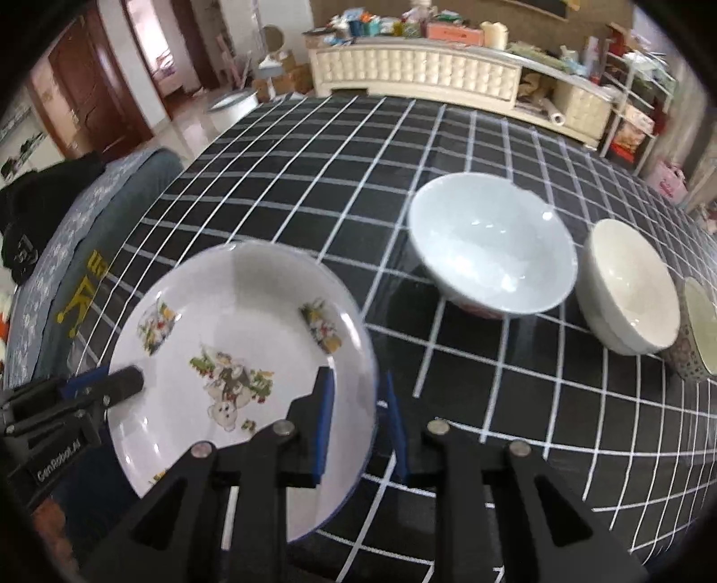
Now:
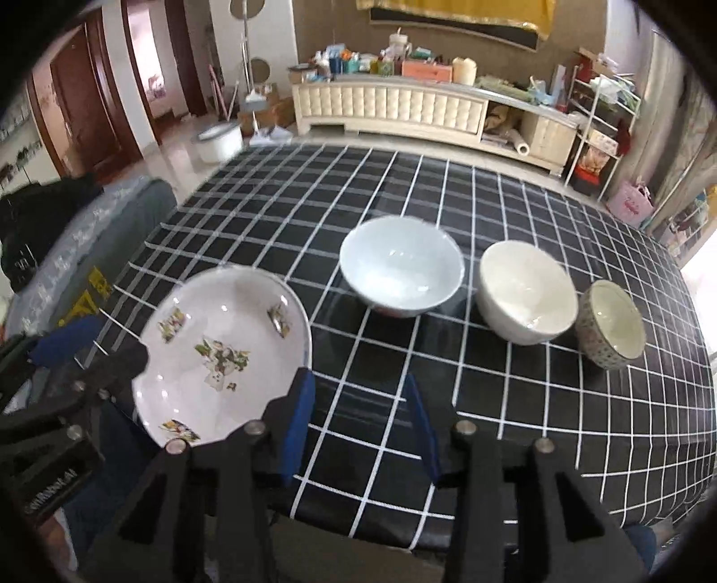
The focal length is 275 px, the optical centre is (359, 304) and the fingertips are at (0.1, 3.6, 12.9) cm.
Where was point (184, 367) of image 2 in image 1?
[177, 394]
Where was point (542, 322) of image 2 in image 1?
[641, 326]
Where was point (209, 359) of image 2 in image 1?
[212, 382]
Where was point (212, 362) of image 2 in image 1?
[217, 387]
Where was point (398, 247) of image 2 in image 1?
[483, 216]
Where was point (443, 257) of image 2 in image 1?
[544, 235]
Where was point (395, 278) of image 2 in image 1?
[480, 260]
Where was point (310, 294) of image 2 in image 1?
[357, 279]
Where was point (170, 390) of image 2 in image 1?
[160, 436]
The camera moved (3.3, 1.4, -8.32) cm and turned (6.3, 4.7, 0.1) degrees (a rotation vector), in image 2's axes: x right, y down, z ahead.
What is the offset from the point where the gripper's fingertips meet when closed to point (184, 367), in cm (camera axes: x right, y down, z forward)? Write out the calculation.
Same point in image 1: (177, 394)
Lens distortion: large, but it mostly cancels out here
Without the rotation = (177, 394) rotated by (-6.3, -4.7, -0.1) degrees = (133, 436)
Disparity in y = 436 − 367 = 69 px
Pixels from centre = 436 − 304 = 132 px
Depth = (focal length × move down − pixels from centre × move ahead) / disparity = (275 × 1.4 − 132 × (-8.32)) / 69 = (385 − (-1098.24)) / 69 = 1483.24 / 69 = 21.5 cm
Right of the camera ≈ -16.4 cm
Down from the camera ≈ 5.9 cm
From the fingertips = (right, down, depth) − fingertips = (-16.4, 5.9, 21.5) − (0.1, 3.6, 12.9) = (-16.5, 2.3, 8.6) cm
Between the fingers? no
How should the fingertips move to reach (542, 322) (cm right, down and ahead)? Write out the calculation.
Same point in image 1: (641, 326)
Lens distortion: too large to triangulate
Depth ≈ 23.6 cm
Right of the camera ≈ 18.7 cm
Down from the camera ≈ 1.8 cm
From the fingertips = (right, down, depth) − fingertips = (18.7, 1.8, 23.6) − (0.1, 3.6, 12.9) = (18.6, -1.8, 10.7) cm
Between the fingers? no
